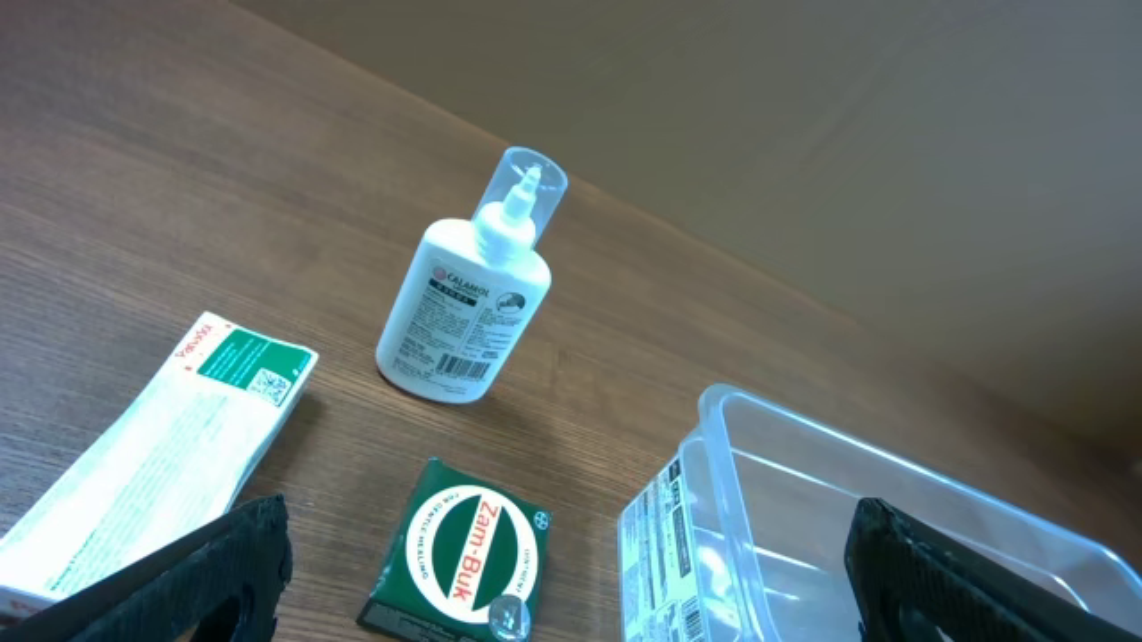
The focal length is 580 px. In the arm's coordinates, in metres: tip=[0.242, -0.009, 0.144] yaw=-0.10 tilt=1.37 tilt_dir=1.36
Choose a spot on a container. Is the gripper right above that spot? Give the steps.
Container: pixel (736, 523)
Going straight down, the gripper lands: below the image
Gap right in the image ~ 0.104 m
Gap up in the image ~ 0.068 m
Image right, in the arm's axes = (cos(yaw), sin(yaw)) = (cos(-0.10), sin(-0.10)) = (0.995, -0.100)
Image up, in the arm's axes = (-sin(yaw), cos(yaw)) = (0.100, 0.995)
Move = gap right * image right + gap up * image up = 0.104 * (0.995, -0.100) + 0.068 * (0.100, 0.995) = (0.110, 0.057) m
Goal = tip + move = (0.242, -0.009) + (0.110, 0.057) = (0.352, 0.048) m
Distance to move = sqrt(0.110**2 + 0.057**2) = 0.124 m
Lined up (within 0.02 m)? 0.124 >= 0.02, so no
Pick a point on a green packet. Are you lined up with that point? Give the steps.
Green packet: pixel (470, 543)
Going straight down, the gripper lands: below the image
Gap right in the image ~ 0.024 m
Gap up in the image ~ 0.073 m
Image right, in the arm's axes = (cos(yaw), sin(yaw)) = (cos(-0.10), sin(-0.10)) = (0.995, -0.100)
Image up, in the arm's axes = (-sin(yaw), cos(yaw)) = (0.100, 0.995)
Move = gap right * image right + gap up * image up = 0.024 * (0.995, -0.100) + 0.073 * (0.100, 0.995) = (0.031, 0.070) m
Goal = tip + move = (0.242, -0.009) + (0.031, 0.070) = (0.273, 0.061) m
Distance to move = sqrt(0.031**2 + 0.070**2) = 0.077 m
Lined up (within 0.02 m)? 0.077 >= 0.02, so no
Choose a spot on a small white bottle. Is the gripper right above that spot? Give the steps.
Small white bottle: pixel (477, 282)
Going straight down, the gripper lands: below the image
Gap right in the image ~ -0.008 m
Gap up in the image ~ 0.160 m
Image right, in the arm's axes = (cos(yaw), sin(yaw)) = (cos(-0.10), sin(-0.10)) = (0.995, -0.100)
Image up, in the arm's axes = (-sin(yaw), cos(yaw)) = (0.100, 0.995)
Move = gap right * image right + gap up * image up = -0.008 * (0.995, -0.100) + 0.160 * (0.100, 0.995) = (0.008, 0.160) m
Goal = tip + move = (0.242, -0.009) + (0.008, 0.160) = (0.250, 0.151) m
Distance to move = sqrt(0.008**2 + 0.160**2) = 0.160 m
Lined up (within 0.02 m)? 0.160 >= 0.02, so no
